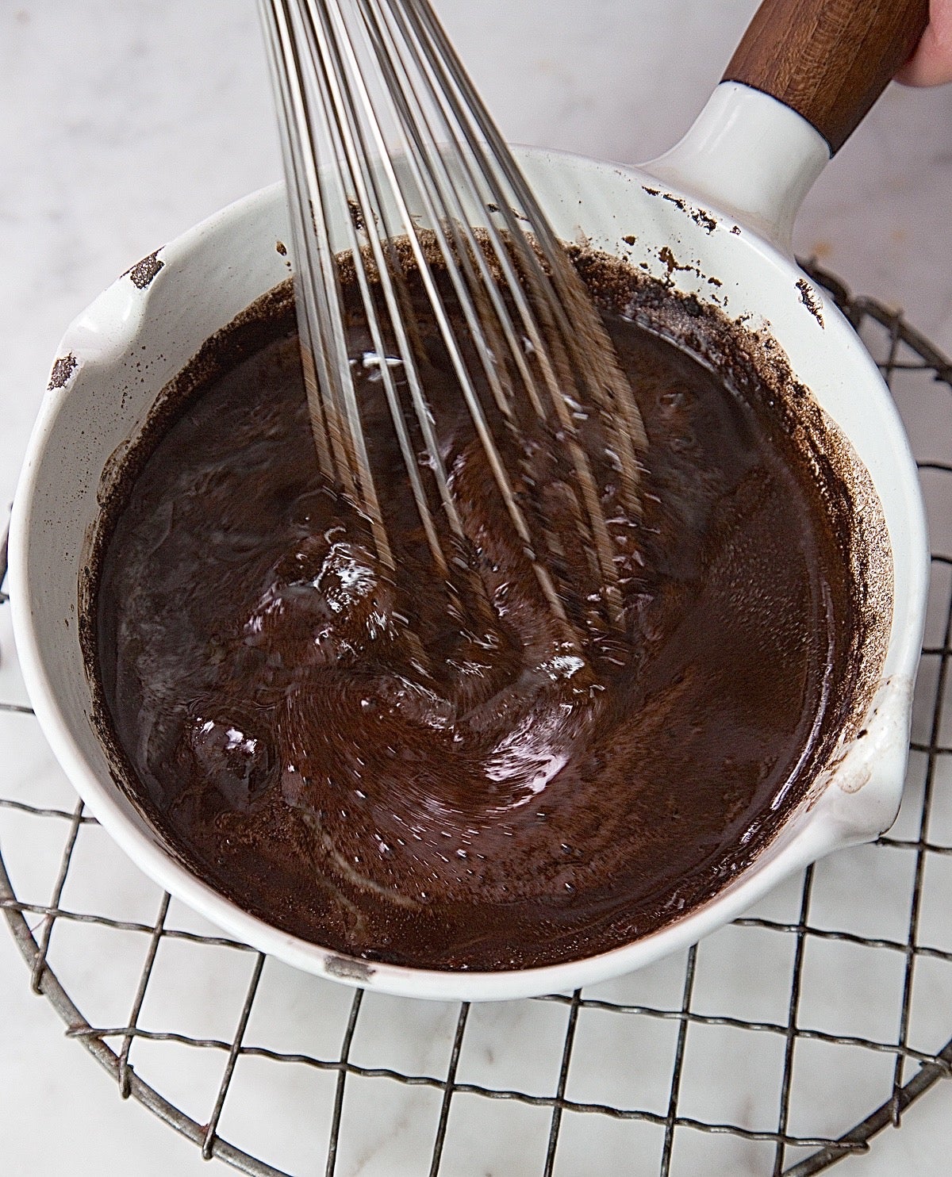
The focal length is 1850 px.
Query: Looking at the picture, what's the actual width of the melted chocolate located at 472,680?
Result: 148 mm
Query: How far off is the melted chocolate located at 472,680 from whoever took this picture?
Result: 363 mm
